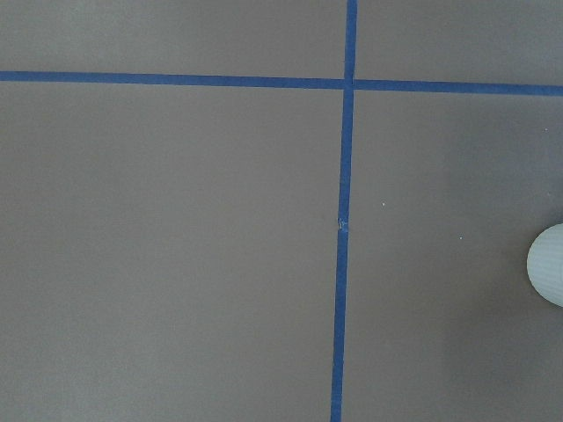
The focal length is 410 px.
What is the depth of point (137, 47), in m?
0.398
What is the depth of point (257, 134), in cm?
39.3
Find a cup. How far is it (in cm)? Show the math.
Position in the image: (549, 274)
Edges: (544, 230), (544, 298)
Size in the image = 298 - 230 = 68 px
True size ≈ 6.1 cm
Depth = focal length × true size / size in the image = 410 × 6.1 / 68 = 36.8 cm
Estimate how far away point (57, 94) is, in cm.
40.1
